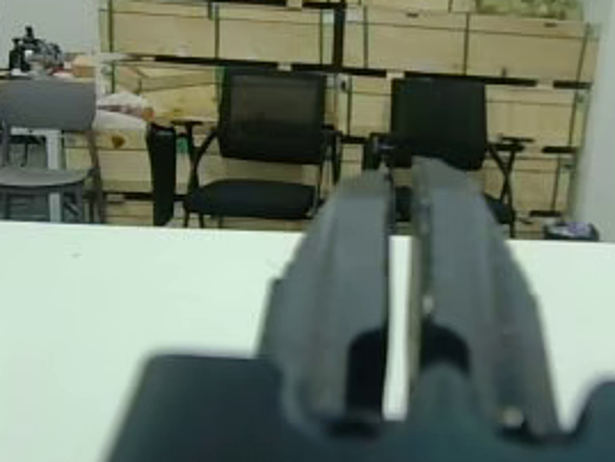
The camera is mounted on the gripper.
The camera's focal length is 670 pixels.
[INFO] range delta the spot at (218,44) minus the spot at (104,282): 2.63 meters
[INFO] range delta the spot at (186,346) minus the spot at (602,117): -2.24 meters
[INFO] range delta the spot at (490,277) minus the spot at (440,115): -2.67 meters
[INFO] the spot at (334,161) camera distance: 3.06 meters
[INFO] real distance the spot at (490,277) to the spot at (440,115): 2.77 meters
